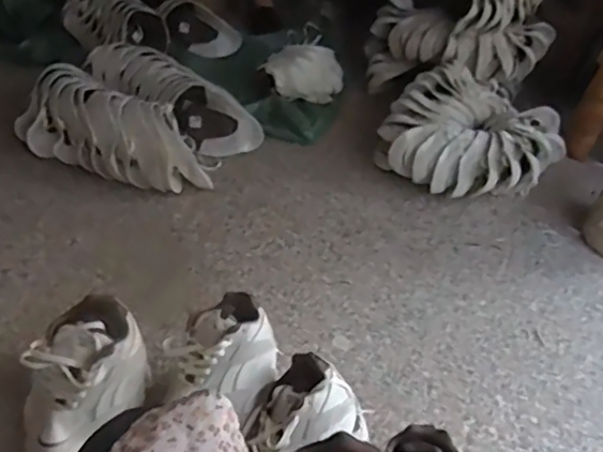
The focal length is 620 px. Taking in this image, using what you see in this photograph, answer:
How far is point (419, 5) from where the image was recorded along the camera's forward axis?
1876 millimetres

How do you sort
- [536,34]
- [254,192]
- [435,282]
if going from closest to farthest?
[435,282] < [254,192] < [536,34]

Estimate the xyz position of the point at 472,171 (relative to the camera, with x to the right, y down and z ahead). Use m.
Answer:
(0.400, -0.126, 1.461)

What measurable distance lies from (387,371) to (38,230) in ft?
2.333

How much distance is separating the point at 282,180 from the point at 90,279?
20.36 inches

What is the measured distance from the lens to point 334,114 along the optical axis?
172.6 cm

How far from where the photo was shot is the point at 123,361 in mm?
831

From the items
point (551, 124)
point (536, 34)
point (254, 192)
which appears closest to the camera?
point (254, 192)

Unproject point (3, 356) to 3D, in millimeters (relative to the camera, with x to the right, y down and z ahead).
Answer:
(-476, 208, 996)

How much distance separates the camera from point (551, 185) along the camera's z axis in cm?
164.0

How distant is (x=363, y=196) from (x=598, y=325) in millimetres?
562

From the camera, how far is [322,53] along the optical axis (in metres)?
1.810

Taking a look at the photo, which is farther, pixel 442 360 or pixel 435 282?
pixel 435 282

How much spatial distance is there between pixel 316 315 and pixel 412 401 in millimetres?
231

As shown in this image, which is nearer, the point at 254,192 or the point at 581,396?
the point at 581,396

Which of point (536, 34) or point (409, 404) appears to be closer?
point (409, 404)

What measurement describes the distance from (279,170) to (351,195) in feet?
0.606

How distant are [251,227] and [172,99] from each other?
37.3 centimetres

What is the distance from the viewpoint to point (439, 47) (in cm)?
177.8

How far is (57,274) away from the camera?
1119mm

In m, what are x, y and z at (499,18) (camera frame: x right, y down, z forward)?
(0.548, -0.573, 1.729)

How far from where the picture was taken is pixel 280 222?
1.342 metres

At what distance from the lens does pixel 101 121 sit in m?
1.316
